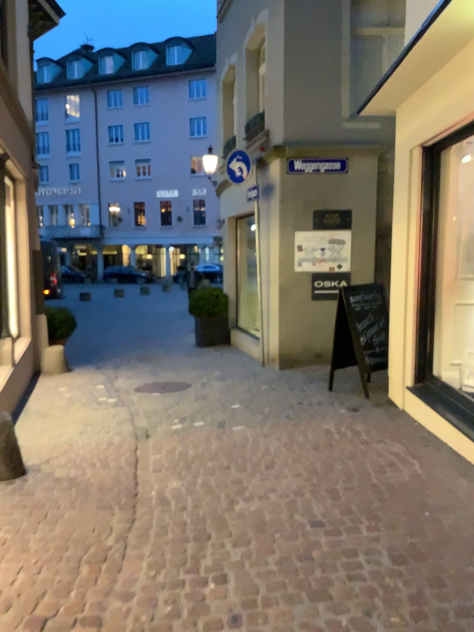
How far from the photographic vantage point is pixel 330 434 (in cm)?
458

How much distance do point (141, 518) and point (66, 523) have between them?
0.41m

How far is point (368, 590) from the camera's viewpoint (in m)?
2.28

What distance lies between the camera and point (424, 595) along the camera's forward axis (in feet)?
7.31

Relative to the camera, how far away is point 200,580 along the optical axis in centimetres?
241

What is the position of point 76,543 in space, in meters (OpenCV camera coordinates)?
(-0.83, 1.23, 2.77)

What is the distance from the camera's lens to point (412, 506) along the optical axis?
10.1 feet

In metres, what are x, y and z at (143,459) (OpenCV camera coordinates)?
(-0.72, 1.16, 4.09)

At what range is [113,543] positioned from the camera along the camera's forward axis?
2781 mm

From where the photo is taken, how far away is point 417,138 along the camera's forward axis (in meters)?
4.54

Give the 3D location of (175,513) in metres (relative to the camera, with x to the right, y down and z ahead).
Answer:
(-0.36, 1.21, 3.13)

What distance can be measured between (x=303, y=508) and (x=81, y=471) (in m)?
1.67

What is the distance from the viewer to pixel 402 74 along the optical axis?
4293 millimetres

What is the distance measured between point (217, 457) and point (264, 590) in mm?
1831

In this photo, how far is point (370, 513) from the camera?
301 centimetres
